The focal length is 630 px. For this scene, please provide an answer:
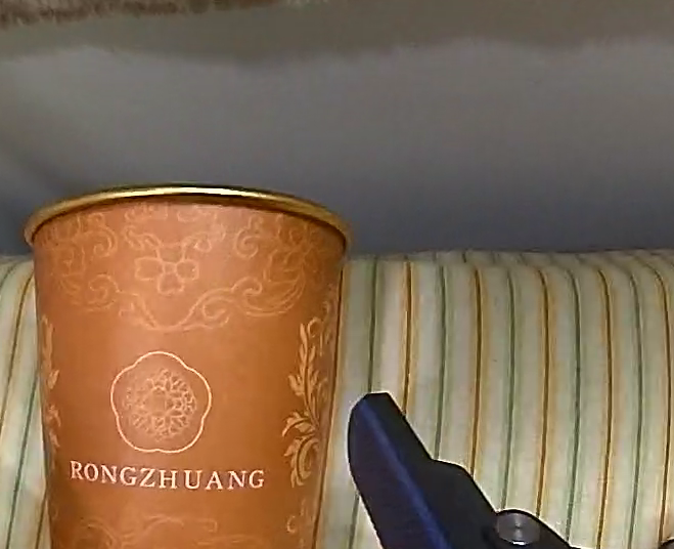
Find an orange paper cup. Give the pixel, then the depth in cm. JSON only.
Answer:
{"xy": [186, 429], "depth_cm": 9.7}

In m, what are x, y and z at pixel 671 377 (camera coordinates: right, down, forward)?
(0.090, 0.027, 0.148)

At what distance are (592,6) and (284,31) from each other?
71mm

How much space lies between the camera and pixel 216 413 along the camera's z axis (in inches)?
3.88

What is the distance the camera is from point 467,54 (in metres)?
0.141

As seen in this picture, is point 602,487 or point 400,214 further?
point 400,214

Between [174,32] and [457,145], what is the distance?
0.084 m

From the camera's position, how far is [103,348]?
0.098 m

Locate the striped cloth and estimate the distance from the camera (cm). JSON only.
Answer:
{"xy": [641, 357], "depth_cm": 15.1}

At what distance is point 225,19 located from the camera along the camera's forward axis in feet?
0.430

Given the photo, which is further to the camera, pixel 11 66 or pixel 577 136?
pixel 577 136

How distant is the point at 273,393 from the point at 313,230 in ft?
0.096

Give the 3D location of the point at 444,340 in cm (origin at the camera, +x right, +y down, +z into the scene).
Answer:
(2.7, 1.6, 15.6)

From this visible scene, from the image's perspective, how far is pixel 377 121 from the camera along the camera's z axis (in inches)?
6.58

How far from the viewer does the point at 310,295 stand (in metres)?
0.111

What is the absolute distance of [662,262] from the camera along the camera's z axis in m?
0.164

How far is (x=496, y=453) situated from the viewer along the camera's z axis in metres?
0.146

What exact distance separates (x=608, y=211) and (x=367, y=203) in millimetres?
83

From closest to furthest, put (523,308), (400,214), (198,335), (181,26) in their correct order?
(198,335) < (181,26) < (523,308) < (400,214)
